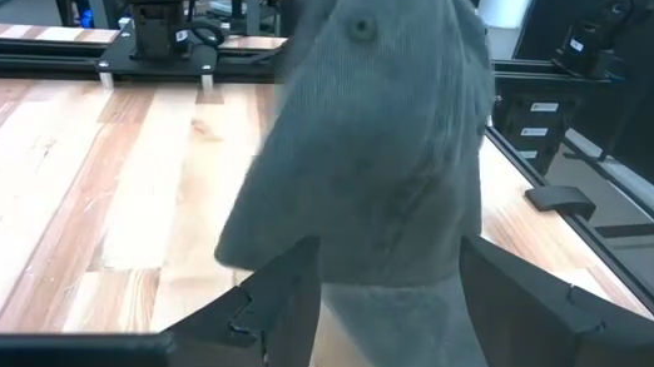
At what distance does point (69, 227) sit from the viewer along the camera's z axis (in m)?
0.291

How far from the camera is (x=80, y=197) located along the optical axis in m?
0.318

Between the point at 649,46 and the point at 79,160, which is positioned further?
the point at 649,46

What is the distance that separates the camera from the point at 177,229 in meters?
0.295

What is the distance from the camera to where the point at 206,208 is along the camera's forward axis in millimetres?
316

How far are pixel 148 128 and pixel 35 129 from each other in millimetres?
96

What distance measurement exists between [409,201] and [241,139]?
29.9 centimetres

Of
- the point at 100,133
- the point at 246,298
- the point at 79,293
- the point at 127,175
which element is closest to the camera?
the point at 246,298

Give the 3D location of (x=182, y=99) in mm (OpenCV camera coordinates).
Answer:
(-160, -94, 464)

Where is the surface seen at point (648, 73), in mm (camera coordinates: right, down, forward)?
(1577, -542, 1859)

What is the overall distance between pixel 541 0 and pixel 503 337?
3.103m

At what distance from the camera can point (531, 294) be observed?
6.9 centimetres

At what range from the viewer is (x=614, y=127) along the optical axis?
207.0 cm

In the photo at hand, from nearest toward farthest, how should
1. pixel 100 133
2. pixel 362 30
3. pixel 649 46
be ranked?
1. pixel 362 30
2. pixel 100 133
3. pixel 649 46

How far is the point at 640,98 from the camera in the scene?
6.280 feet

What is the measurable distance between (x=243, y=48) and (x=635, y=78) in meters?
2.200

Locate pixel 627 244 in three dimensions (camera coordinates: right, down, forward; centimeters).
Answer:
(124.0, 25.4, 157.3)

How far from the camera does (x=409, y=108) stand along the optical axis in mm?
121

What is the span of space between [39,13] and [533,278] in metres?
4.245

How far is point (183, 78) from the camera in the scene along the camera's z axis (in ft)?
1.618

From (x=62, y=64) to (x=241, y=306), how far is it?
524 mm

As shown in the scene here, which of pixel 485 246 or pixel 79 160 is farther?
pixel 79 160

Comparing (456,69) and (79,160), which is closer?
(456,69)
